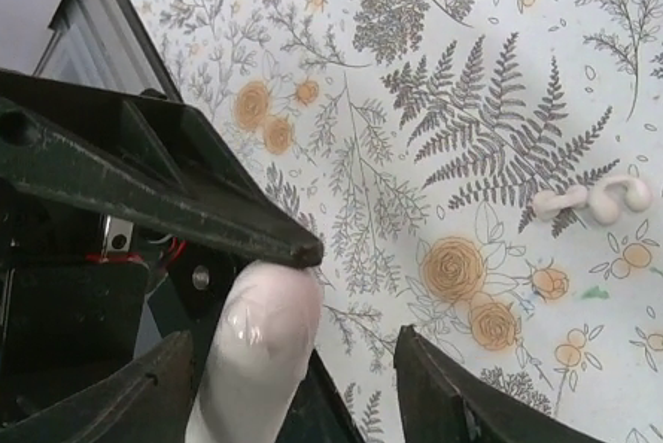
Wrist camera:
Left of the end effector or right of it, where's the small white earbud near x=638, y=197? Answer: right
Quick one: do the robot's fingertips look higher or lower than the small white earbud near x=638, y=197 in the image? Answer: lower
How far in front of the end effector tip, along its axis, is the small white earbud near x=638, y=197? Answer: 0.13 m
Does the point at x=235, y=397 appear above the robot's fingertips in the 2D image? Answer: no
